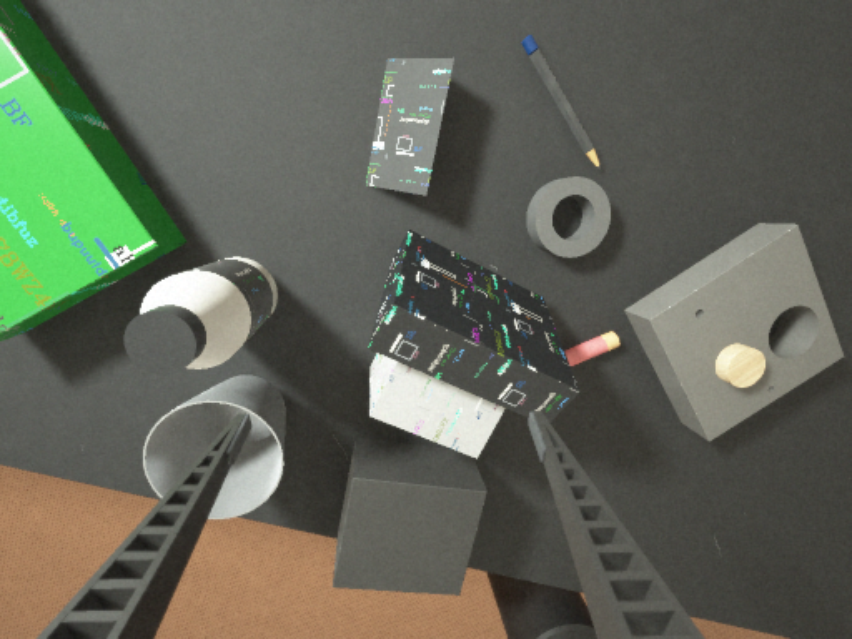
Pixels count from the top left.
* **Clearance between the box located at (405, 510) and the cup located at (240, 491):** 48 mm
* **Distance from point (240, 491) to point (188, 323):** 149 mm
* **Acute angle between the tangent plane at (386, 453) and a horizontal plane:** 90 degrees
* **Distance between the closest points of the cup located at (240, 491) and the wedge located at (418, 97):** 160 mm
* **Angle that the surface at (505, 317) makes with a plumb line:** 20 degrees
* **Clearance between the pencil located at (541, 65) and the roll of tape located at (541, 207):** 14 mm
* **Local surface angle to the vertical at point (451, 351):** 70 degrees
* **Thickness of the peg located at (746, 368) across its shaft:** 31 mm
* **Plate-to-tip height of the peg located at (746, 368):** 12 mm
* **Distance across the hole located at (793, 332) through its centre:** 43 mm
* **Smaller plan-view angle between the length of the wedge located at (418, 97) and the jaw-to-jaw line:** 78 degrees
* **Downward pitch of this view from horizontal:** 74 degrees
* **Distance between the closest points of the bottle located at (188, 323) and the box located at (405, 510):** 116 mm
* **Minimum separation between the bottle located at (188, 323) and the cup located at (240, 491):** 23 mm
